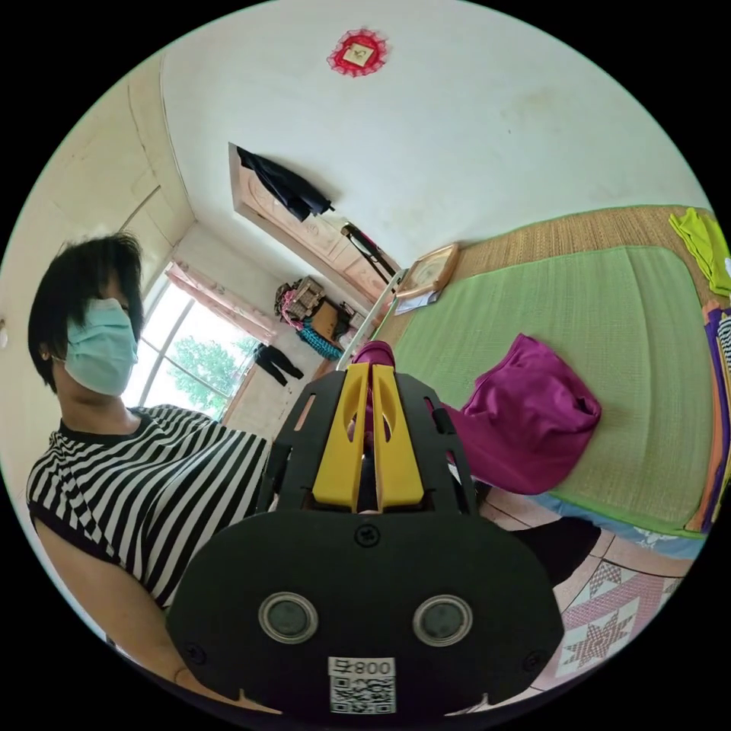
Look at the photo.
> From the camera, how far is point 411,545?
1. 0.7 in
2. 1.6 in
2.
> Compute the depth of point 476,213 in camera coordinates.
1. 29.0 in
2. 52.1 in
1.
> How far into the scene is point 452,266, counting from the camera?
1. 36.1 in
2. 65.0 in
1.
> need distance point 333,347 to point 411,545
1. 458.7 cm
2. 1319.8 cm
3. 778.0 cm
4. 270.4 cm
4.
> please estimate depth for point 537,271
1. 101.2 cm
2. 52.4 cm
2.
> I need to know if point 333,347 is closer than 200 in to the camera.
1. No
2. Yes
2.
